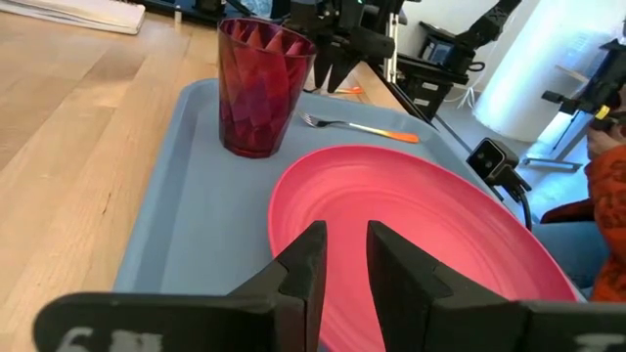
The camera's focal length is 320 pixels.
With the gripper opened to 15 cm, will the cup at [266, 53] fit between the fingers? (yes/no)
Yes
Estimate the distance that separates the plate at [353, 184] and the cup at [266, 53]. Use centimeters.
15.1 cm
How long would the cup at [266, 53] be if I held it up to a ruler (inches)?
5.2 in
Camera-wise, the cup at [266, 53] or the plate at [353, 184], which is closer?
The cup
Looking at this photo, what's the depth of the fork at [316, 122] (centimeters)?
43.1 cm
